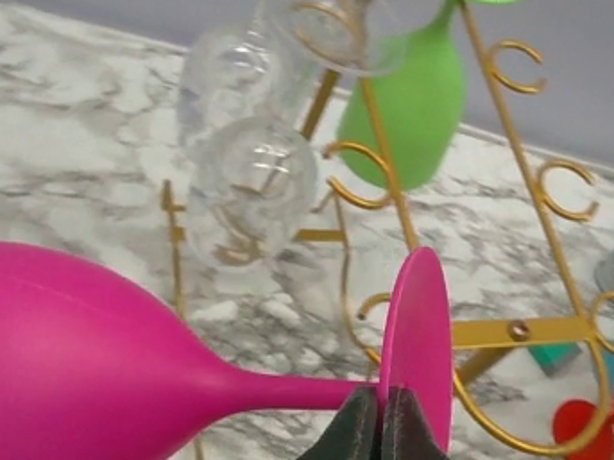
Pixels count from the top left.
Query: Where along the depth axis is pixel [274, 301], counting from the camera? Tell me briefly.
Result: The camera is 0.644 metres from pixel [274, 301].
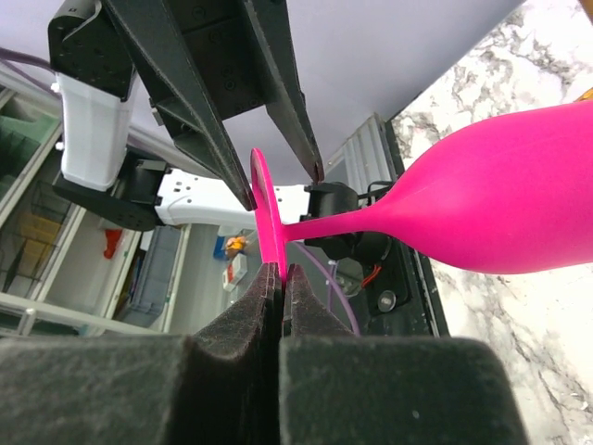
Query: Where along the depth axis is pixel [75, 269], counting from the camera? Tell me briefly.
Result: The camera is 2.171 metres from pixel [75, 269].
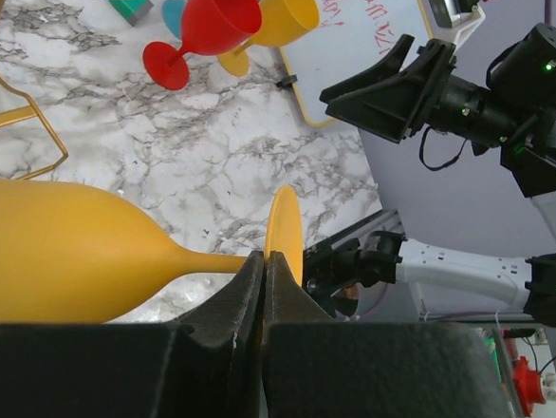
Query: Where along the depth axis is pixel [111, 7], counting from the camera? Tell me briefly.
Result: The camera is 0.516 metres from pixel [111, 7].
